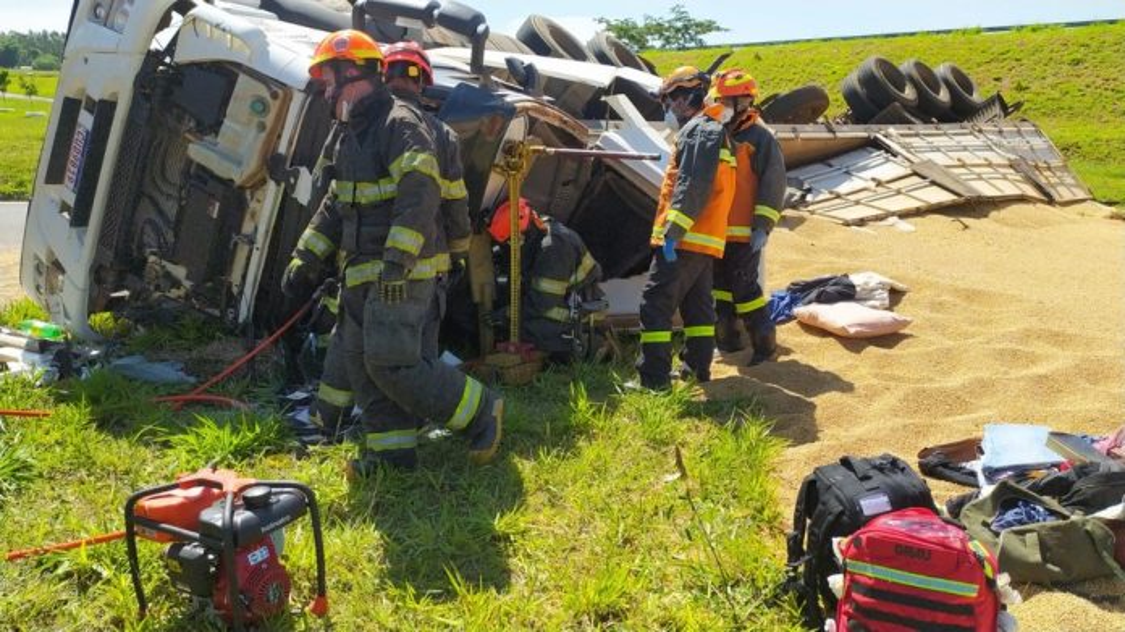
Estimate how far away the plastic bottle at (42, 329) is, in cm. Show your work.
Opposite edges: (18, 325), (67, 335)
Actual span ≈ 26.9 cm
Span in pixels = √((67 - 18)² + (335 - 325)²) = 50 px
Focal length ≈ 1000 px
Distance from the camera = focal length × actual span / span in pixels = 1000 × 26.9 / 50 = 538.0 cm
